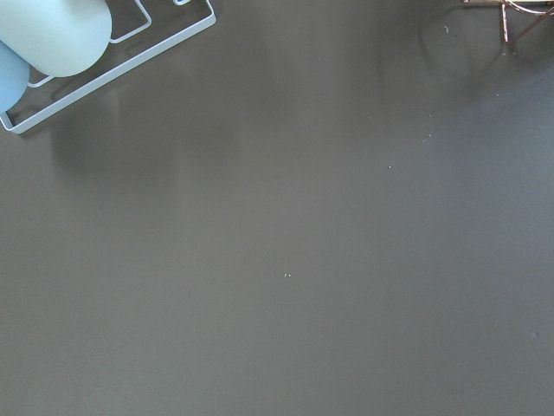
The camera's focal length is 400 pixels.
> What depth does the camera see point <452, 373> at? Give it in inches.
14.8 inches
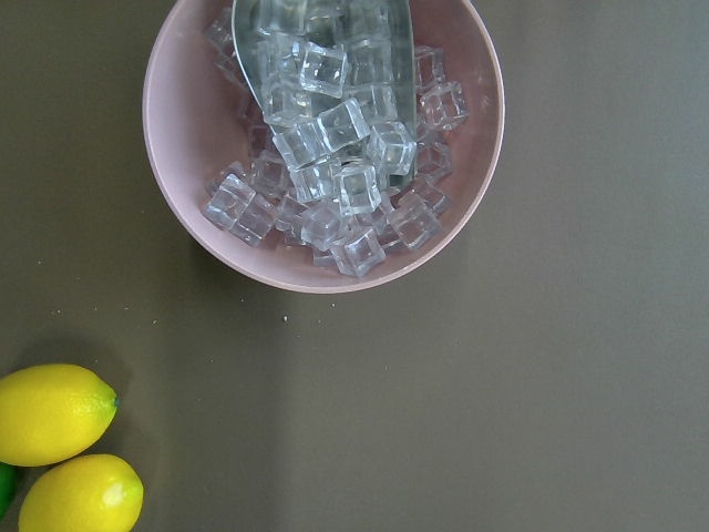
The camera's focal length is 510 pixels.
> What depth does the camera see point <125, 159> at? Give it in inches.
15.0 inches
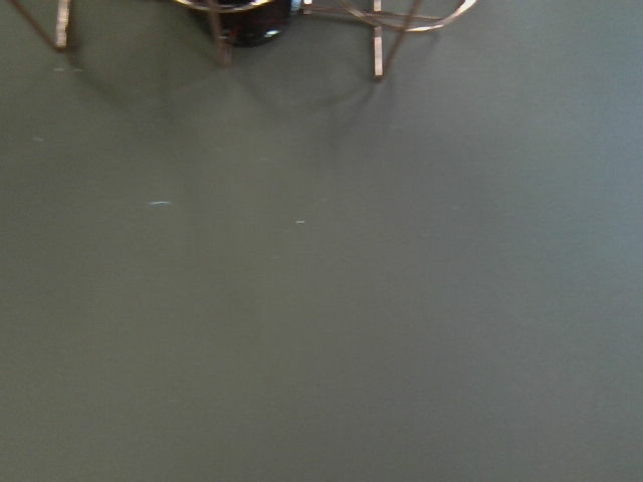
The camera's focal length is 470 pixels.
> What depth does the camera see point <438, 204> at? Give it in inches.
11.2 inches
